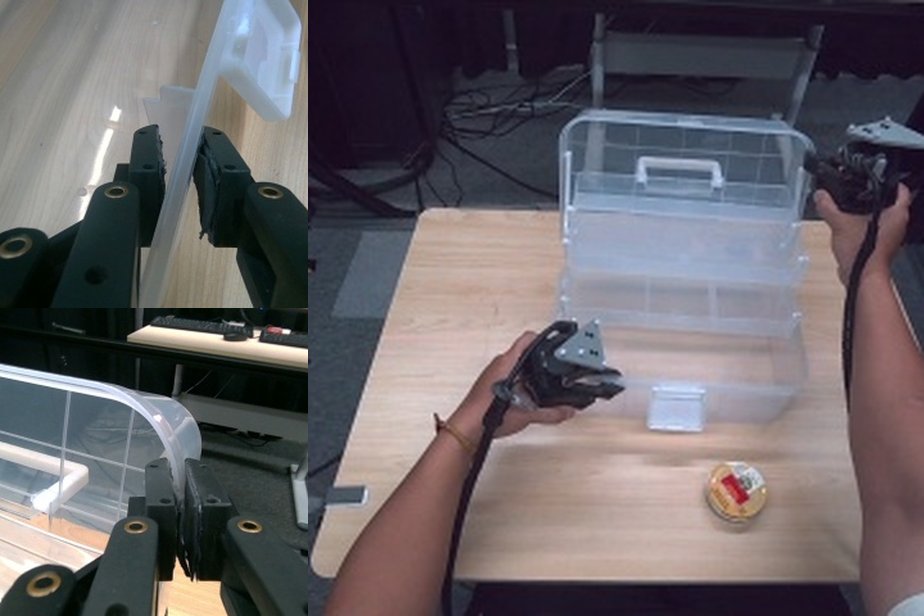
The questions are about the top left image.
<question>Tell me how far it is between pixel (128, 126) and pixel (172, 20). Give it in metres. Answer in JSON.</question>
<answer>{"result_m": 0.114}</answer>
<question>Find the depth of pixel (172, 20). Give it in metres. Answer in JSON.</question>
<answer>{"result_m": 0.247}</answer>
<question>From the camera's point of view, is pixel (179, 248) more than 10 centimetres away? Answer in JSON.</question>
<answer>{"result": true}</answer>
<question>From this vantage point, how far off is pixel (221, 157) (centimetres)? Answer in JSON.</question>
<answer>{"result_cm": 8.6}</answer>
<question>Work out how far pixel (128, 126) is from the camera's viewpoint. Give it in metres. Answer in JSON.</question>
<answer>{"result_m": 0.204}</answer>
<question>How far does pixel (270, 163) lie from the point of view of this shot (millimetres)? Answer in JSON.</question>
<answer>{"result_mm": 179}</answer>
